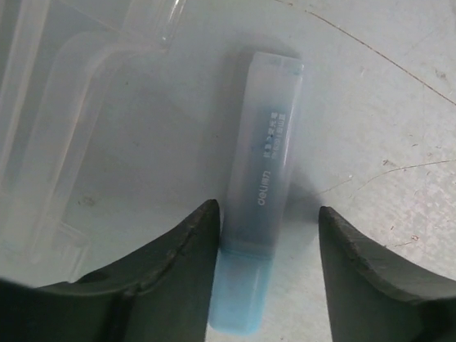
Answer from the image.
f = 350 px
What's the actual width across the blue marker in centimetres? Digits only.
2.4
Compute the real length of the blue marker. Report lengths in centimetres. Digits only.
11.3
